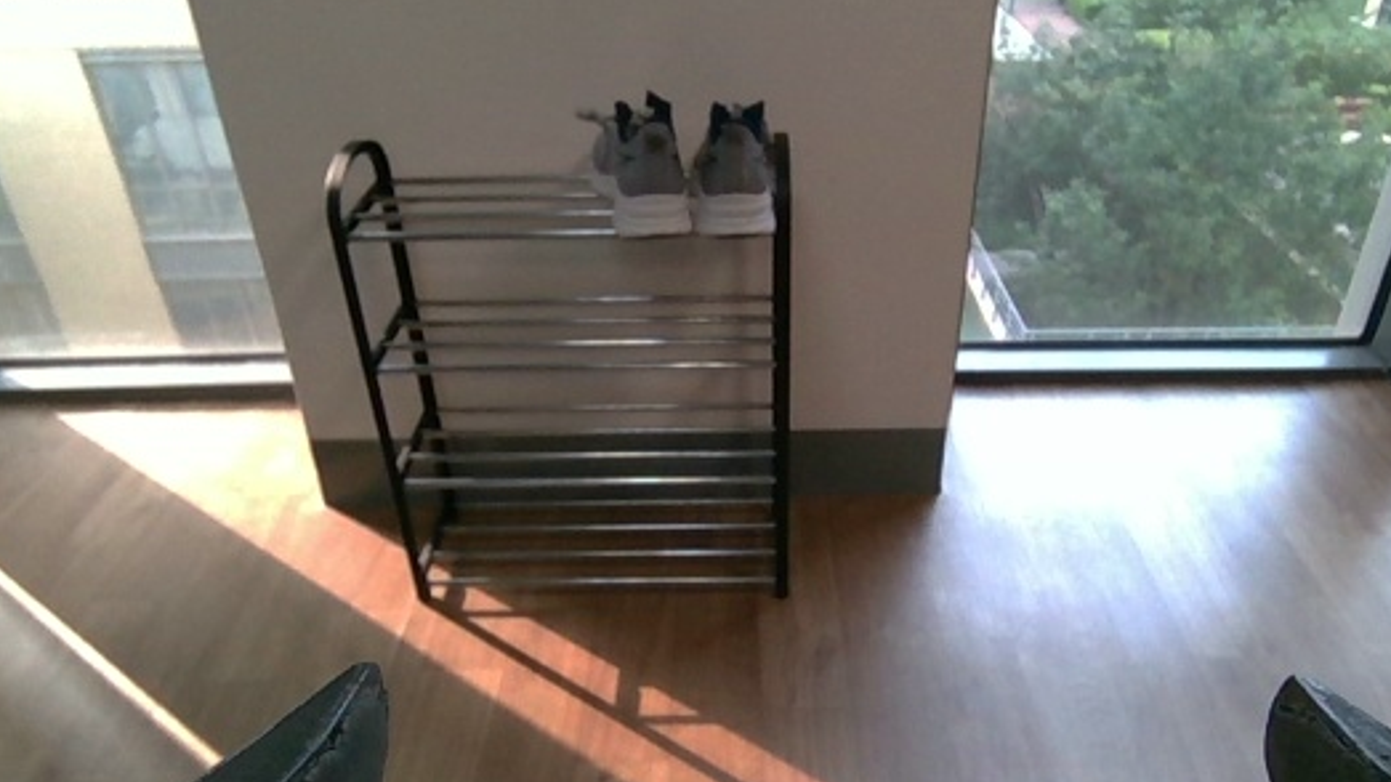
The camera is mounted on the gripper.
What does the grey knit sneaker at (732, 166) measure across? ~7.2cm
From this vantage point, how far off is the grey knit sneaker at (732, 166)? ~100.7cm
